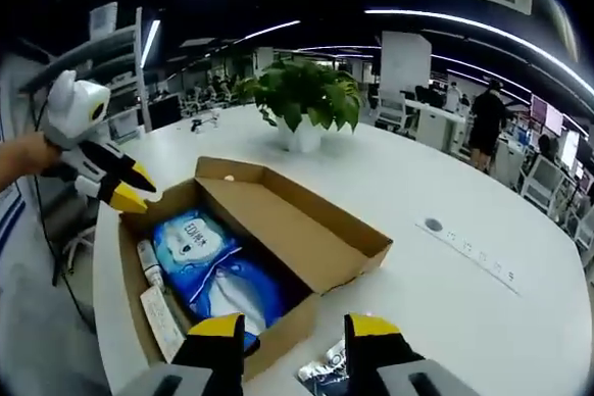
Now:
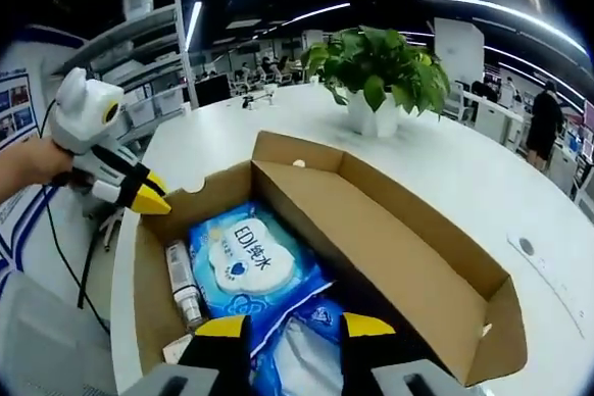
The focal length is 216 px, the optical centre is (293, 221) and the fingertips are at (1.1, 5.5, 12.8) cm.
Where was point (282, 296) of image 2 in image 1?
[213, 259]
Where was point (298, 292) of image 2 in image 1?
[223, 254]
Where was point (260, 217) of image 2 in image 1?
[202, 217]
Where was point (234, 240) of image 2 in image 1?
[184, 233]
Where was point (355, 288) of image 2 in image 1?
[260, 253]
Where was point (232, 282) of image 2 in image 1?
[182, 256]
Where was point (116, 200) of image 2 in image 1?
[96, 196]
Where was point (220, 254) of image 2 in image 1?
[175, 242]
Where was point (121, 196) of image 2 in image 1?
[101, 192]
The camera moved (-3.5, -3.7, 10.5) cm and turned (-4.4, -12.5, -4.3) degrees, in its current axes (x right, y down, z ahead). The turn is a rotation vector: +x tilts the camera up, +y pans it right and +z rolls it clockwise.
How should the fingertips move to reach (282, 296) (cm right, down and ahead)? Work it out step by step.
Same point in image 1: (213, 259)
Lens distortion: small
Without the rotation = (213, 259) rotated by (4.4, 12.5, 4.3) degrees = (262, 236)
Parallax in y = 236 − 296 = -60 px
Pixels from centre = 236 − 221 = 15 px
Depth = (focal length × move down − pixels from centre × move ahead) ÷ parallax = (216 × (-3.7) − 15 × 10.5) ÷ (-60) = (-799.2 − 157.5) ÷ (-60) = -956.7 ÷ (-60) = 15.9 cm
Right of the camera ≈ -0.8 cm
Down from the camera ≈ 5.7 cm
From the fingertips = (right, down, depth) − fingertips = (-0.8, 5.7, 15.9) − (1.1, 5.5, 12.8) = (-1.9, 0.2, 3.1) cm
Between the fingers? no
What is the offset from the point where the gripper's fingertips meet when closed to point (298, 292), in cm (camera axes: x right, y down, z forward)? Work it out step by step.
Same point in image 1: (223, 254)
Lens distortion: small
Without the rotation = (223, 254) rotated by (4.4, 12.5, 4.3) degrees = (271, 233)
Parallax in y = 233 − 292 = -59 px
Pixels from centre = 233 − 221 = 12 px
Depth = (focal length × move down − pixels from centre × move ahead) ÷ parallax = (216 × (-3.7) − 12 × 10.5) ÷ (-59) = (-799.2 − 126) ÷ (-59) = -925.2 ÷ (-59) = 15.7 cm
Right of the camera = (x − centre x) × depth ÷ focal length = (298 − 293) × 15.7 ÷ 216 = 0.4 cm
Down from the camera = (y − centre y) × depth ÷ focal length = (292 − 221) × 15.7 ÷ 216 = 5.2 cm
From the fingertips = (right, down, depth) − fingertips = (0.4, 5.2, 15.7) − (1.1, 5.5, 12.8) = (-0.7, -0.3, 2.9) cm
Between the fingers? no
